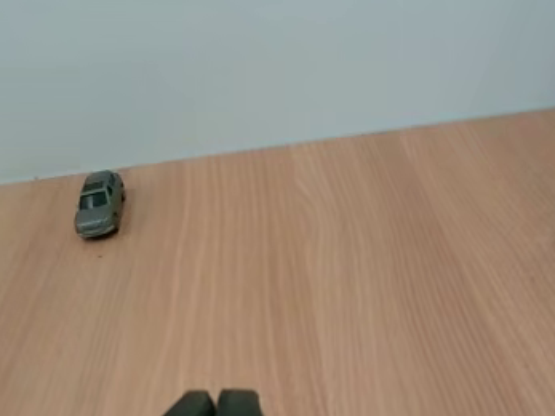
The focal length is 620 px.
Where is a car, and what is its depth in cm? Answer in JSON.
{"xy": [101, 199], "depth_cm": 41.2}
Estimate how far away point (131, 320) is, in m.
0.336
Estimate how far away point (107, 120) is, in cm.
46.7
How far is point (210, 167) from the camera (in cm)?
47.1
